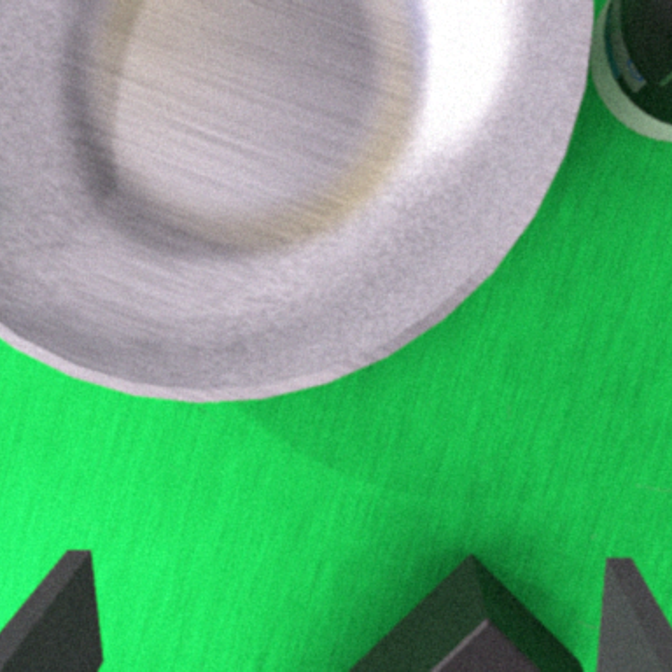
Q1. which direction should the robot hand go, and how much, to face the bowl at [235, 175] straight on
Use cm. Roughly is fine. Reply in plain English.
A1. Needs 4 cm to the left and 6 cm up to point at the bowl.

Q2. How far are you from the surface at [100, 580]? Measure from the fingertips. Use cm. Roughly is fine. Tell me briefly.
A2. 13 cm away.

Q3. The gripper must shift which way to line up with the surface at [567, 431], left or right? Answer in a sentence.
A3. It's right for the surface at [567, 431].

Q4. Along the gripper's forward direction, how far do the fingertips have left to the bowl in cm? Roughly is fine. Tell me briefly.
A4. 11 cm or so.

